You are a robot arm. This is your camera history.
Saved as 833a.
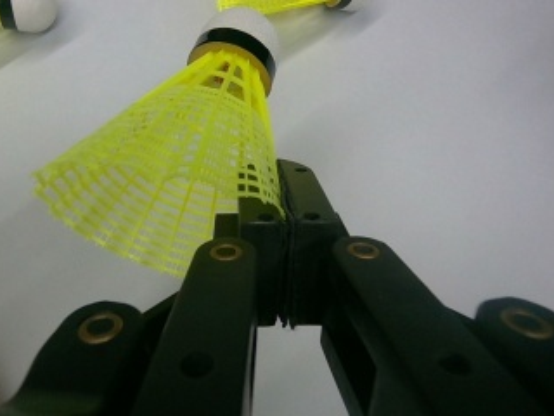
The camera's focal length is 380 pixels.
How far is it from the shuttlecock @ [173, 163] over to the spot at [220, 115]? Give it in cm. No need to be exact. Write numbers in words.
Two centimetres
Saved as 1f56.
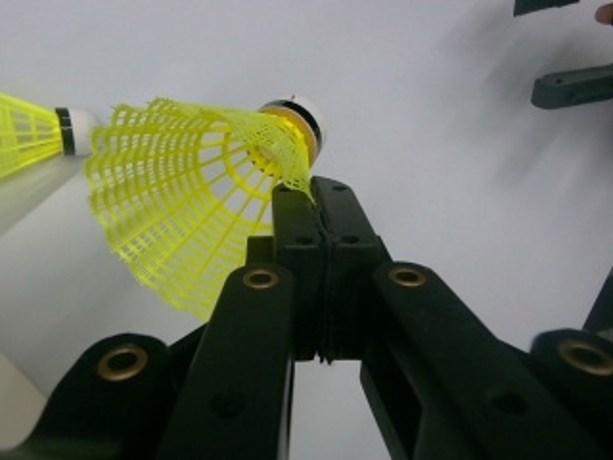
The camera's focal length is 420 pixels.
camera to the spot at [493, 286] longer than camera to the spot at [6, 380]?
Yes
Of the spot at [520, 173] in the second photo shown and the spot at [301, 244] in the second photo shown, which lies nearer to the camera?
The spot at [301, 244] in the second photo shown
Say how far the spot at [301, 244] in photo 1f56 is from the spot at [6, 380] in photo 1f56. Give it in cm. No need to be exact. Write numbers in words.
Nineteen centimetres
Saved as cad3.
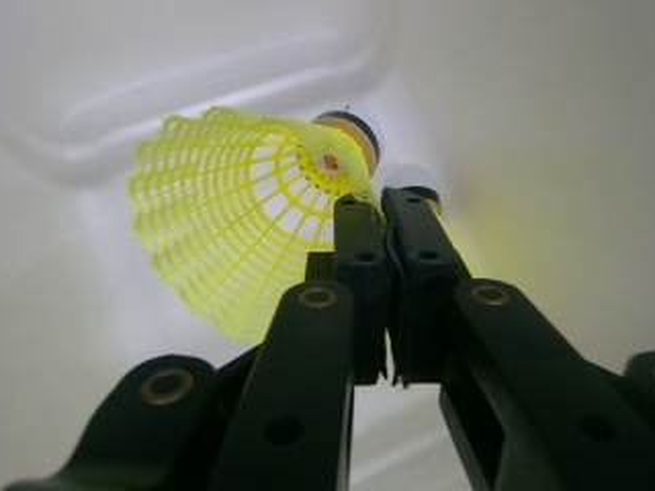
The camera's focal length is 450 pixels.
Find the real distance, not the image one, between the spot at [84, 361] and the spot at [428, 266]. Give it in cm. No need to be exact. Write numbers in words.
Seventeen centimetres
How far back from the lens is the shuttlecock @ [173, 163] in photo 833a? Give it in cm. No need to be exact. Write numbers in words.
Nine centimetres
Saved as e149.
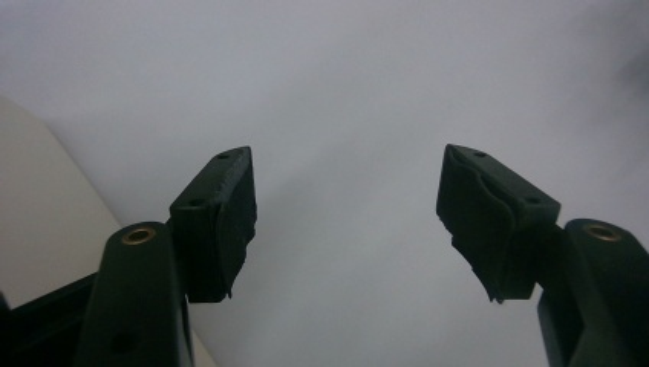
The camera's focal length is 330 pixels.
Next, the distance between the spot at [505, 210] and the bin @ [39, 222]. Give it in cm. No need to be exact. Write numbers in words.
Twenty-five centimetres
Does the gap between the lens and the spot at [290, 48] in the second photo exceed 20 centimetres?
Yes
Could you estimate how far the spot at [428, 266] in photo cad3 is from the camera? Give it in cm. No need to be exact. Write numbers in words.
Eight centimetres
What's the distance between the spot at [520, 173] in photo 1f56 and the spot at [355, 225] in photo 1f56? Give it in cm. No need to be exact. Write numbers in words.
Twenty-six centimetres
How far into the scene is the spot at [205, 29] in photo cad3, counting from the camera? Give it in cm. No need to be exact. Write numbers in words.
Twenty-two centimetres
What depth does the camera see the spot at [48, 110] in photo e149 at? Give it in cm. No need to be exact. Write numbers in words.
Twenty-two centimetres
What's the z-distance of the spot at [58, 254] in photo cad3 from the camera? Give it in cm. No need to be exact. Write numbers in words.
Twenty centimetres
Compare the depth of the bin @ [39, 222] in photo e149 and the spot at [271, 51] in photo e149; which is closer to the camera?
The bin @ [39, 222] in photo e149
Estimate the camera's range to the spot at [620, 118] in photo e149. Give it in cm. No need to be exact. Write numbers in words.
Twenty-six centimetres
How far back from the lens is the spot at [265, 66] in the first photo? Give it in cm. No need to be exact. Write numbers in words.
Thirteen centimetres
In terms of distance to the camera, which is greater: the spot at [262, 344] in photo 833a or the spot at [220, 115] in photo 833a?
The spot at [262, 344] in photo 833a
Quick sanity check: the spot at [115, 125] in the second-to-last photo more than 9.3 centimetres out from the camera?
Yes
